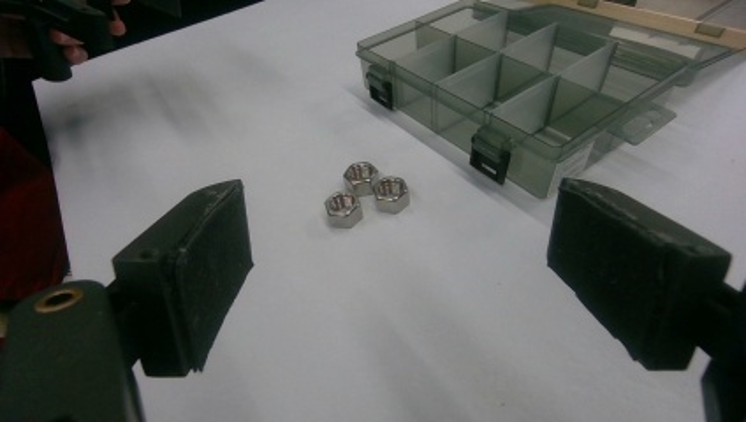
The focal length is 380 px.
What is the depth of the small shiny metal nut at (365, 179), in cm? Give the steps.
Physical size: about 2.2 cm
Edge pixels: (345, 179), (377, 179)
Size in pixels = 377 - 345 = 32 px
Distance = focal length * physical size / size in pixels = 380 * 2.2 / 32 = 26.1 cm
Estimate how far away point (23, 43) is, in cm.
29.8
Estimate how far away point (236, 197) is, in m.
0.089
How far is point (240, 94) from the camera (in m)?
0.369
